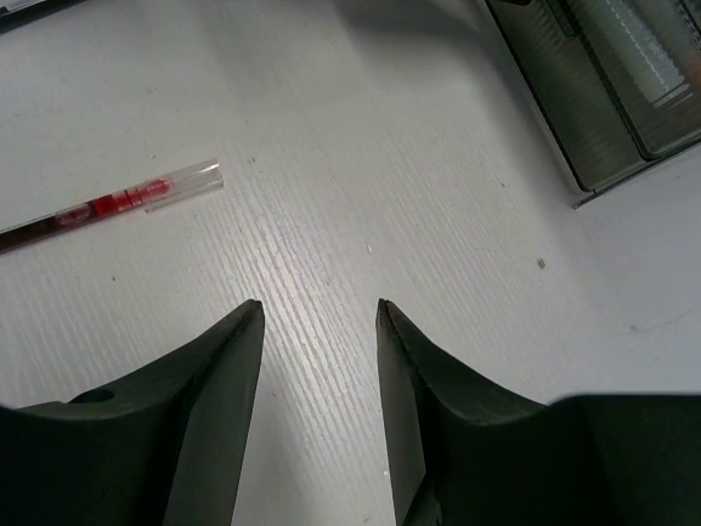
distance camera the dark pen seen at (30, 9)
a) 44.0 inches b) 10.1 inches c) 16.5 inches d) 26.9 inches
b
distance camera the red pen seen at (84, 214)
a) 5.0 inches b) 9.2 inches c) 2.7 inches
b
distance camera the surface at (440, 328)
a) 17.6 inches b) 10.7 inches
b
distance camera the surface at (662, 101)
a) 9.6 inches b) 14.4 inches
a
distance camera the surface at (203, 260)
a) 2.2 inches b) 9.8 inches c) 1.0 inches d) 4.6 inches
b
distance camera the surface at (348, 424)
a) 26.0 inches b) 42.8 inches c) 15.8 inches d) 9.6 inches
d
